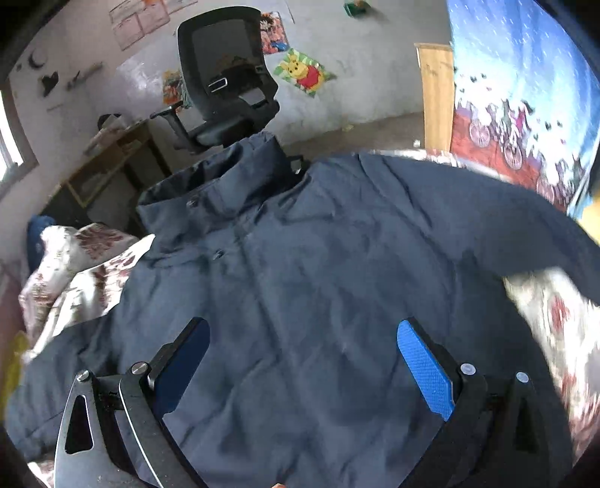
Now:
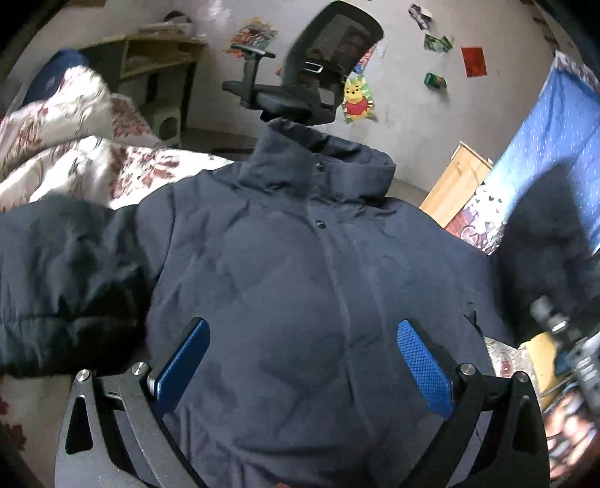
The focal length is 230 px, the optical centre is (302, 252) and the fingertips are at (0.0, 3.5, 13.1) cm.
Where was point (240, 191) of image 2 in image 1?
[160, 261]
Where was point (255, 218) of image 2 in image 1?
[164, 281]
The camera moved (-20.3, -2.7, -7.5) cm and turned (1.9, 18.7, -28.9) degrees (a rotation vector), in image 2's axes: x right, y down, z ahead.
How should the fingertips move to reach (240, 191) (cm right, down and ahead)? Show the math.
Same point in image 1: (160, 261)
Lens distortion: too large to triangulate
Depth: about 28.7 cm
Right of the camera: about -8.1 cm
Down from the camera: about -8.0 cm
Offset = (right, down, depth) - fingertips = (-8.1, -8.0, 28.7) - (0.0, 3.5, 13.1) = (-8.1, -11.5, 15.6) cm
Would the fingertips close on that exact spot? no
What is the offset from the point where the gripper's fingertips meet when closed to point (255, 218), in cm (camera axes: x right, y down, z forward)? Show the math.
Same point in image 1: (164, 281)
Lens distortion: too large to triangulate
Depth: about 26.2 cm
Right of the camera: about -5.5 cm
Down from the camera: about -4.0 cm
Offset = (right, down, depth) - fingertips = (-5.5, -4.0, 26.2) - (0.0, 3.5, 13.1) = (-5.5, -7.5, 13.1) cm
Would the fingertips close on that exact spot? no
